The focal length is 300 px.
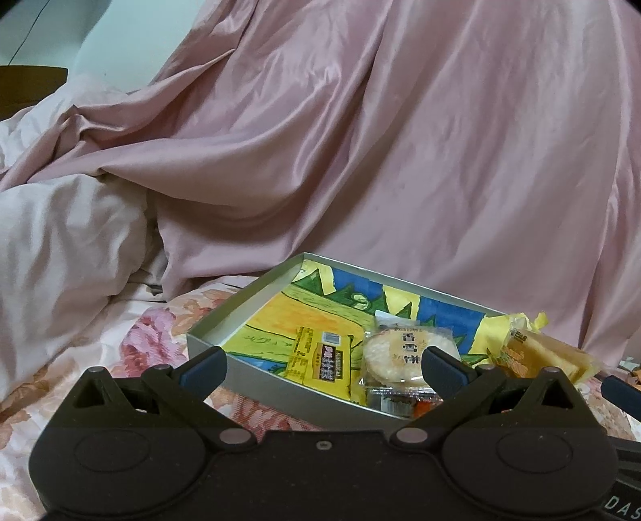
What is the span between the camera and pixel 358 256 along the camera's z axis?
1.622ft

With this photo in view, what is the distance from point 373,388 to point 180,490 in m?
0.163

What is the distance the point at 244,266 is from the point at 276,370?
0.206 m

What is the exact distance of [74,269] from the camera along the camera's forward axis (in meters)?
0.227

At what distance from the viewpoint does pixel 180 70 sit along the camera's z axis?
13.45 inches

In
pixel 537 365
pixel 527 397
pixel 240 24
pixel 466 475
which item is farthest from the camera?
pixel 240 24

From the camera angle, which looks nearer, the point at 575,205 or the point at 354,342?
the point at 354,342

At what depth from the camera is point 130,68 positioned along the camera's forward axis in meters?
0.642

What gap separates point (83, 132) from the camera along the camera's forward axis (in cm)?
31.6

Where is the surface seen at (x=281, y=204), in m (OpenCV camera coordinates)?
(-0.051, -0.074, 0.390)

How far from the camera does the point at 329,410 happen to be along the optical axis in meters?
0.173

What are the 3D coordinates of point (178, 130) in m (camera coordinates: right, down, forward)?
(-0.225, -0.209, 0.411)

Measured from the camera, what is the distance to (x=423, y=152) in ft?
1.507

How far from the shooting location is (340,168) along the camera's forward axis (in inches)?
15.40

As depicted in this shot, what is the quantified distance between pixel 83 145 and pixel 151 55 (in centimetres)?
52.7

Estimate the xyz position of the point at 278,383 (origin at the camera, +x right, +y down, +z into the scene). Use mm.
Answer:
(-27, 78, 179)

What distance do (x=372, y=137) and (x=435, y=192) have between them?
0.491 feet

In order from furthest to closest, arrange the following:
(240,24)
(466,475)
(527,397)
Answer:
1. (240,24)
2. (527,397)
3. (466,475)

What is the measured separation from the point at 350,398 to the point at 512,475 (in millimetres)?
165

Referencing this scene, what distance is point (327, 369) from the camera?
0.223 meters

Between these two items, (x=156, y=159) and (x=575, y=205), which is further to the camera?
(x=575, y=205)

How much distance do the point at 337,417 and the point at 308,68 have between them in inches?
17.59

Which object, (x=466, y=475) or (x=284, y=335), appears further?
(x=284, y=335)
